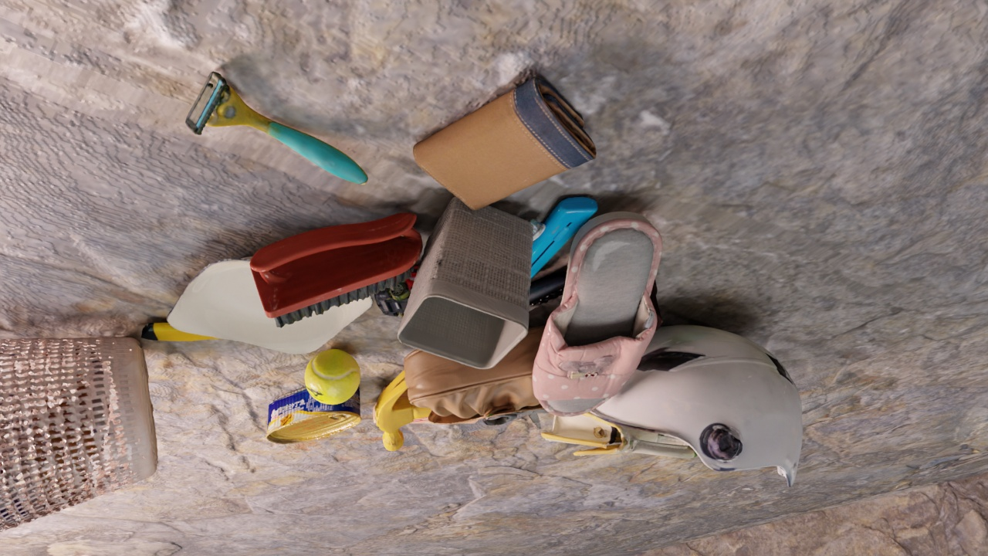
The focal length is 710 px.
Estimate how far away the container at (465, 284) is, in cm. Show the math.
Opposite edges: (502, 211), (453, 361)
True size across the view ≈ 13.6 cm
Apparent size = √((502 - 453)² + (361 - 211)²) = 158 px
Distance = focal length · true size / apparent size = 710 · 13.6 / 158 = 61.1 cm
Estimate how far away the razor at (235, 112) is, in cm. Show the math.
Opposite edges: (206, 81), (365, 182)
True size across the view ≈ 13.5 cm
Apparent size = √((365 - 206)² + (182 - 81)²) = 188 px
Distance = focal length · true size / apparent size = 710 · 13.5 / 188 = 51.0 cm
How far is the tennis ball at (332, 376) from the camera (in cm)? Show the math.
Opposite edges: (304, 376), (360, 376)
True size across the view ≈ 6.7 cm
Apparent size = 360 - 304 = 56 px
Distance = focal length · true size / apparent size = 710 · 6.7 / 56 = 84.9 cm
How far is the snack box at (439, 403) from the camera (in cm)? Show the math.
Opposite edges: (375, 409), (482, 415)
True size across the view ≈ 15.6 cm
Apparent size = √((482 - 375)² + (415 - 409)²) = 107 px
Distance = focal length · true size / apparent size = 710 · 15.6 / 107 = 103.5 cm
